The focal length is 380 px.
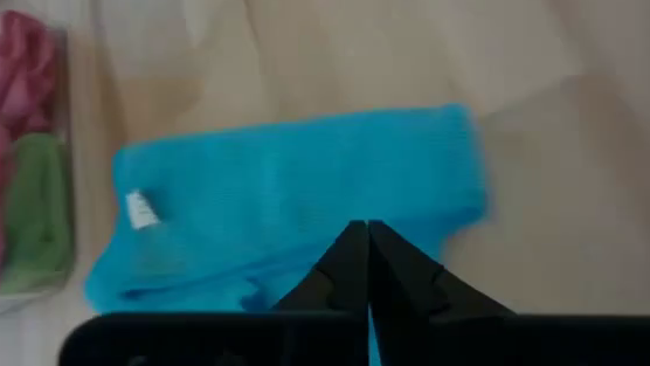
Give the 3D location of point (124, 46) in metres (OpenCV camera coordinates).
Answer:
(-0.149, -0.102, 0.283)

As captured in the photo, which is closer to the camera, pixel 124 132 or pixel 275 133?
pixel 275 133

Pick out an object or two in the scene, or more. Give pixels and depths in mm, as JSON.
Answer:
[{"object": "sky-blue towel", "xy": [301, 202], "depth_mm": 173}]

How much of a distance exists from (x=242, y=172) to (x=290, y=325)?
162 millimetres

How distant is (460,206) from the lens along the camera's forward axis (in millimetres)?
138

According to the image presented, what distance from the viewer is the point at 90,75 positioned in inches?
11.70

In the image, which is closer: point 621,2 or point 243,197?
point 621,2

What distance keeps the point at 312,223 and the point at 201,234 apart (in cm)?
6.4

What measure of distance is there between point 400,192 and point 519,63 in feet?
0.240

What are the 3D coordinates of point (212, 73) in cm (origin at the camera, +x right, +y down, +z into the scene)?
(-7.0, -6.8, 23.5)

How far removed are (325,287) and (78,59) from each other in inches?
13.19

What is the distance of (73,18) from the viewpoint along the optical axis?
1.062ft

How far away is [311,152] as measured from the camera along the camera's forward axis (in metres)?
0.173

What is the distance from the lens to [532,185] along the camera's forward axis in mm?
143

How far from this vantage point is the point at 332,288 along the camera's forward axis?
0.218ft

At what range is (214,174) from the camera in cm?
19.9

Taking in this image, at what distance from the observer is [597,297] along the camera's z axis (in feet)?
0.421

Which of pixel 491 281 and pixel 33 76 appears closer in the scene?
pixel 491 281
